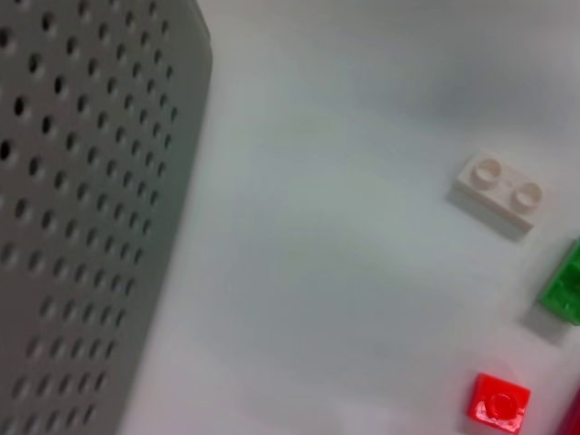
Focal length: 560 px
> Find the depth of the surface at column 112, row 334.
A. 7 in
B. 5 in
A
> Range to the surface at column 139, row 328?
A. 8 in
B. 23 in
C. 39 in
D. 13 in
A
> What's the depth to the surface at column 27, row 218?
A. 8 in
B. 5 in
B
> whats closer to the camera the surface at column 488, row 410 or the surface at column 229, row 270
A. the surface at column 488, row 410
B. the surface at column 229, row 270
A
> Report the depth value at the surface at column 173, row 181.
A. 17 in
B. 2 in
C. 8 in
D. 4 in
C
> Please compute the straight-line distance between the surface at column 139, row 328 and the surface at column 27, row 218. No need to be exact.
3 in
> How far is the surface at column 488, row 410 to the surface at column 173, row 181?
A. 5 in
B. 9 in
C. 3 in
A
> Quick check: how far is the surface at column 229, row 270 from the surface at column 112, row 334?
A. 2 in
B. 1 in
A
